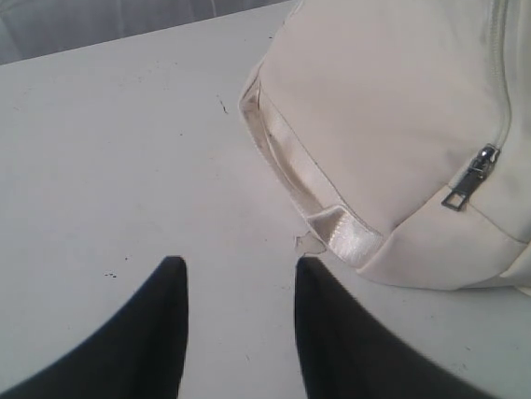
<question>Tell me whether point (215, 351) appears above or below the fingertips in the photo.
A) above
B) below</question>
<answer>B</answer>
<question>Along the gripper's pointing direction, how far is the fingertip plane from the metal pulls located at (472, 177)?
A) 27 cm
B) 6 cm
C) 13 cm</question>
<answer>C</answer>
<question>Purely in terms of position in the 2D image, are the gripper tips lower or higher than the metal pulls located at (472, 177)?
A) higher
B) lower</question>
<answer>B</answer>
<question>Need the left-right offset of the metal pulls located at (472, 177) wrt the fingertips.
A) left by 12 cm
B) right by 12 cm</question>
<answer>B</answer>
